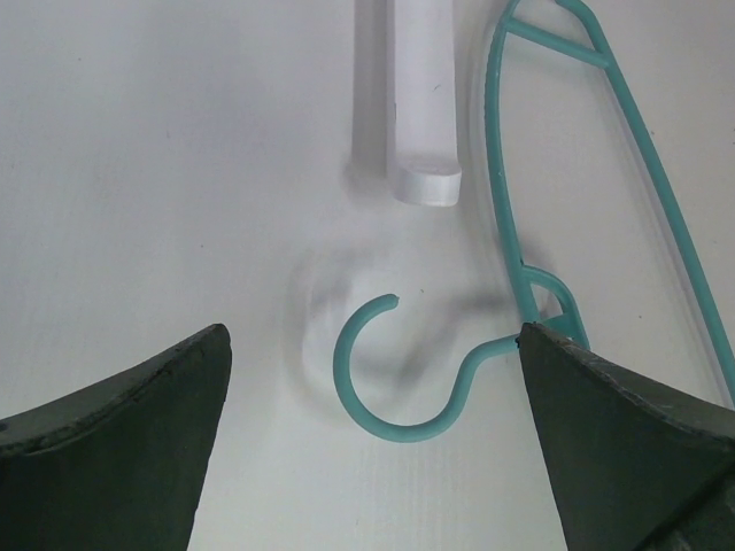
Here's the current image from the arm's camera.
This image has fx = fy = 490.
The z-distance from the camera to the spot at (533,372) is 14 centimetres.
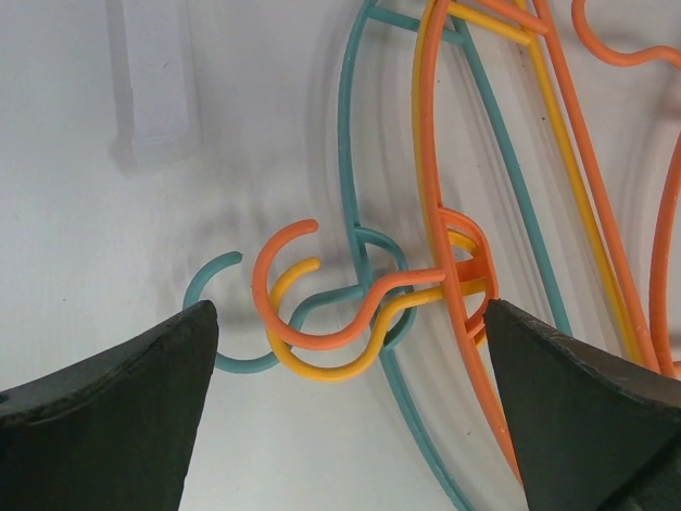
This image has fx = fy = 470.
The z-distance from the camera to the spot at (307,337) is 21 centimetres.
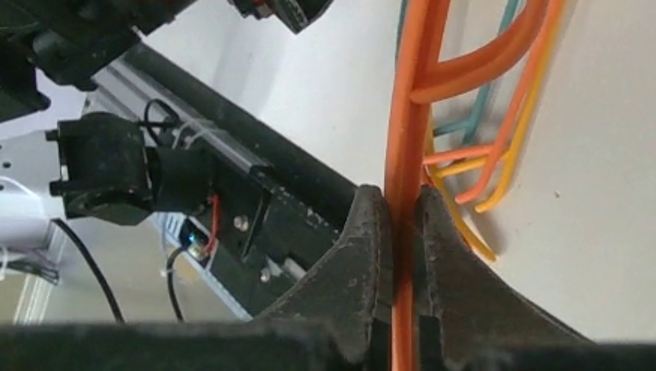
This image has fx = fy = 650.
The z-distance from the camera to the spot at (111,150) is 57 centimetres.
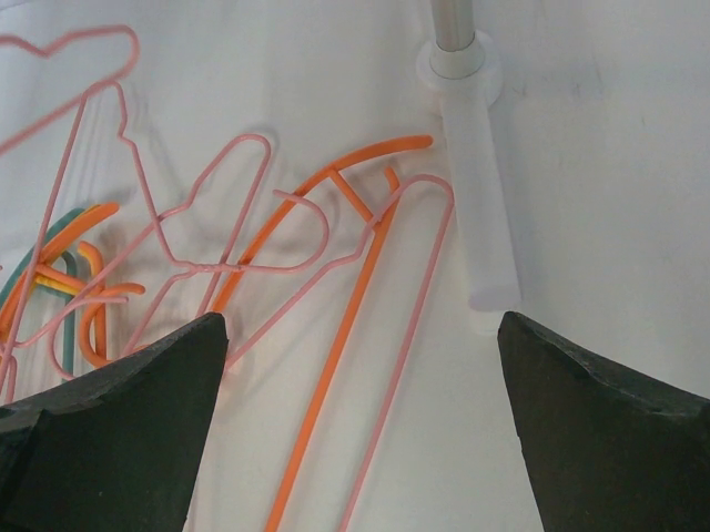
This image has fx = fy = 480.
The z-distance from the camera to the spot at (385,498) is 26 centimetres.
